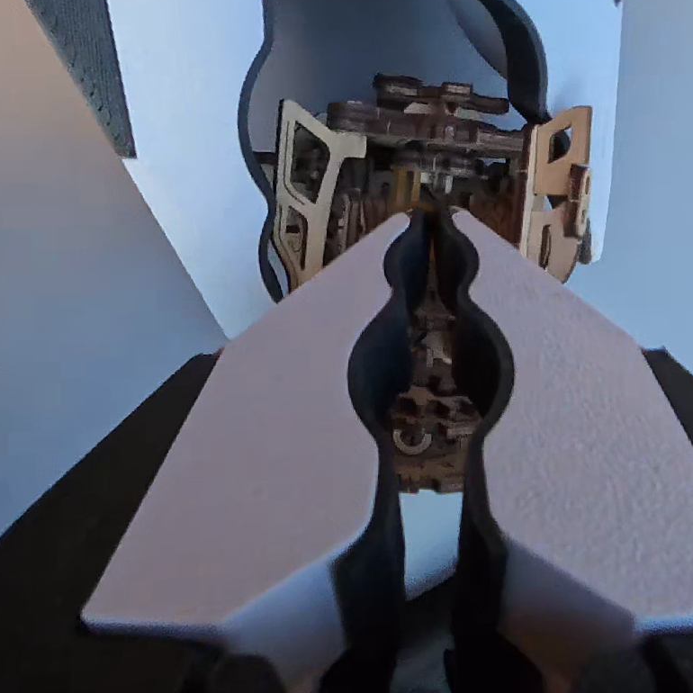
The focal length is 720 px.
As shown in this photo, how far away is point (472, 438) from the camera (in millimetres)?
154

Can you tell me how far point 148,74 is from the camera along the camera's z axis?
0.407 feet

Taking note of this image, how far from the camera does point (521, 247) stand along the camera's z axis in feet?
0.487

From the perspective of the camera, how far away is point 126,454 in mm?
86

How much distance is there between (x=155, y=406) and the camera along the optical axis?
0.301ft

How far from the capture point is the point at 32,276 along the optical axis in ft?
0.760

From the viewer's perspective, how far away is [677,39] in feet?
0.647

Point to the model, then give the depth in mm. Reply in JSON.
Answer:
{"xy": [418, 131], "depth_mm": 144}

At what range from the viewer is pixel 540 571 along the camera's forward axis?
69 millimetres

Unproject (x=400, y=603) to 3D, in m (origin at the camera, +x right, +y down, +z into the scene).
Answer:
(0.019, 0.078, 0.234)
